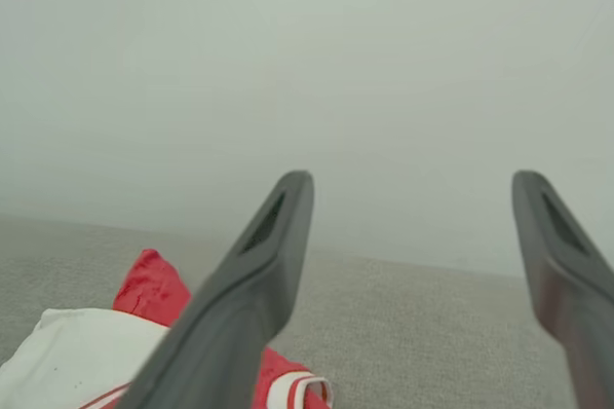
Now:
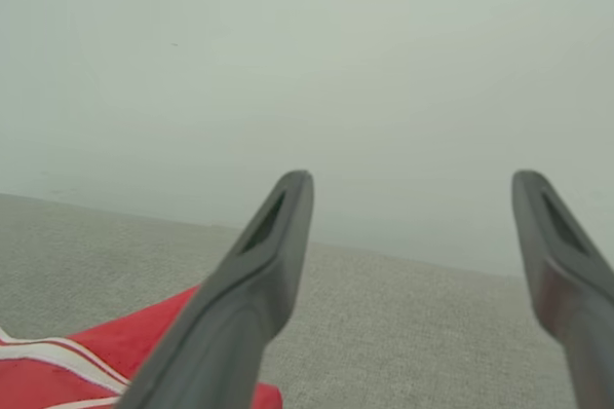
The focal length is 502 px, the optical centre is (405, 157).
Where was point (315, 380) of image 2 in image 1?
hidden
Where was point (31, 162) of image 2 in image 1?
out of view
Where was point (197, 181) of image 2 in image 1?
[129, 185]
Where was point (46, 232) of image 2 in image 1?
out of view
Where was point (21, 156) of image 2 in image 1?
out of view
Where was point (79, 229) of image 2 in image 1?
out of view
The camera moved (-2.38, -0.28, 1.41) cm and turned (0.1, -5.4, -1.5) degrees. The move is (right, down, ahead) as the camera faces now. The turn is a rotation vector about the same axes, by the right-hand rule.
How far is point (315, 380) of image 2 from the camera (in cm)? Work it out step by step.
Same point in image 1: hidden, so can't triangulate
Estimated depth ≈ 31.6 cm
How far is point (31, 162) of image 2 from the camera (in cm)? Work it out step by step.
Same point in image 1: out of view, so can't triangulate
Estimated depth ≈ 80.3 cm
